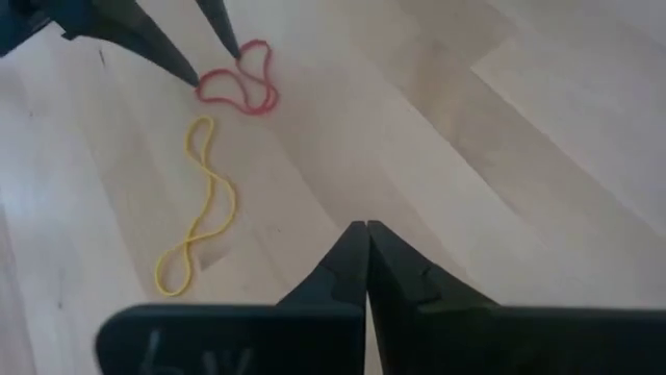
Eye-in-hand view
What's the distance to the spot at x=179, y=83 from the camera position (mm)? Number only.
297

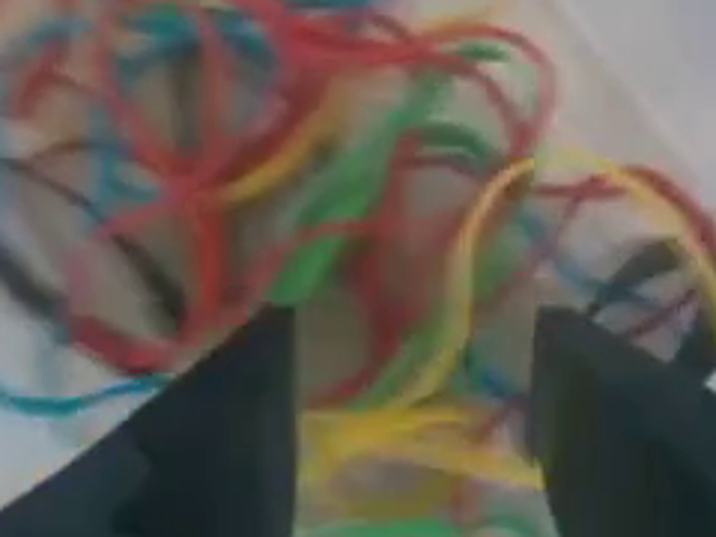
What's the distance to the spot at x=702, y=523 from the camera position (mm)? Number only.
72

